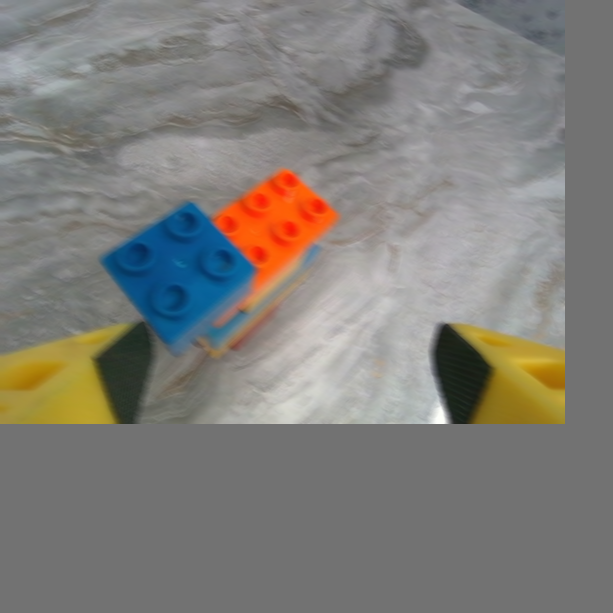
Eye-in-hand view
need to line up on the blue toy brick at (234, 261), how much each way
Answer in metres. Left: 0.017 m, up: 0.016 m
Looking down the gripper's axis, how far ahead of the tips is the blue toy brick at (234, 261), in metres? Approx. 0.015 m
